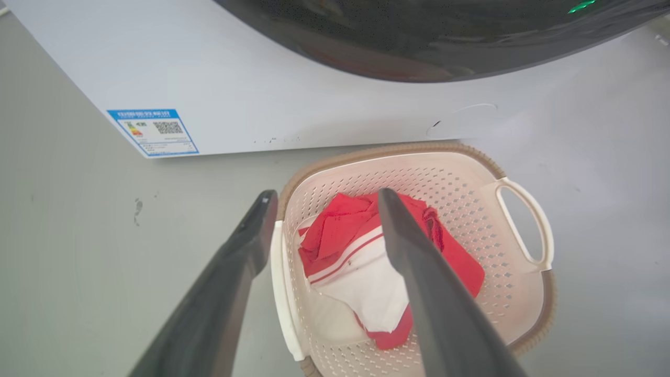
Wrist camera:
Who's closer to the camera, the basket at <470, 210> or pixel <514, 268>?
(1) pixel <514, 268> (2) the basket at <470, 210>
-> 1
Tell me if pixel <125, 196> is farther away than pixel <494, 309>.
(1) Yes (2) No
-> 1
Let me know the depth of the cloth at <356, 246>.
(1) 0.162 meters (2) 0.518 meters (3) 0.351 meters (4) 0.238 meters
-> 3
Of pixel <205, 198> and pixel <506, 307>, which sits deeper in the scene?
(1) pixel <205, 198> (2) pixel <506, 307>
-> 1
